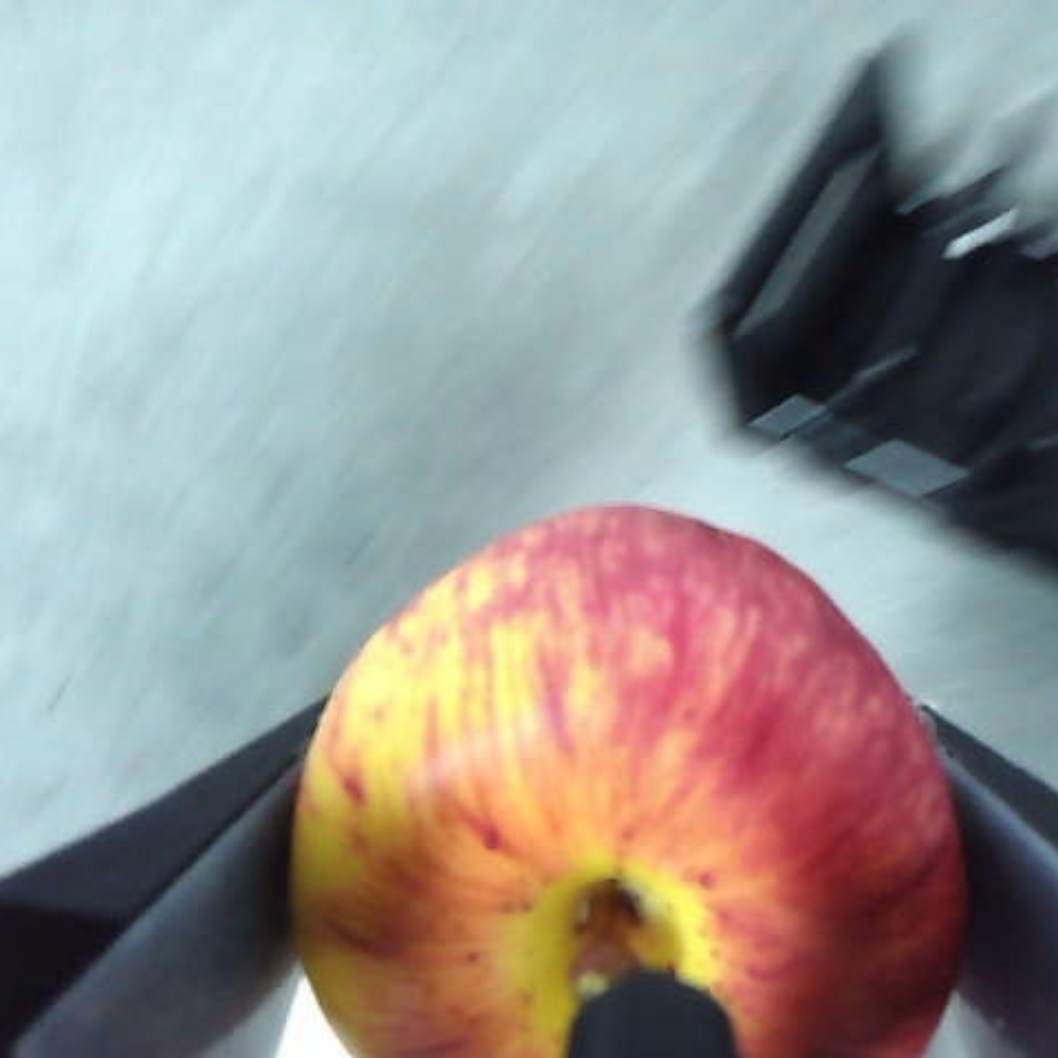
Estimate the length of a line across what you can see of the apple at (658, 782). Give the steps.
Real size ≈ 6.1 cm
Endpoints: (303, 782), (944, 782)
Size in the image = 944 − 303 = 641 px
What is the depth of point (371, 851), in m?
0.09
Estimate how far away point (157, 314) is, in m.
0.42
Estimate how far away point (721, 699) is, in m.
0.08
